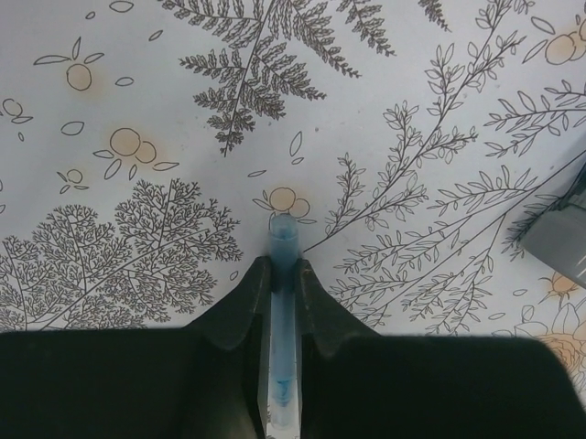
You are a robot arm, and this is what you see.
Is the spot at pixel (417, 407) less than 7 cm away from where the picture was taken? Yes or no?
Yes
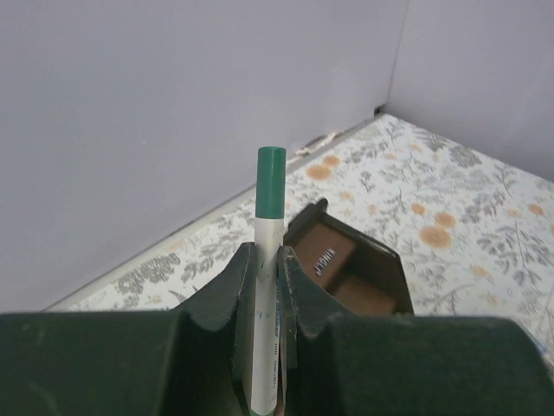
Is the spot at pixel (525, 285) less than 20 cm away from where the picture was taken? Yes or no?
No
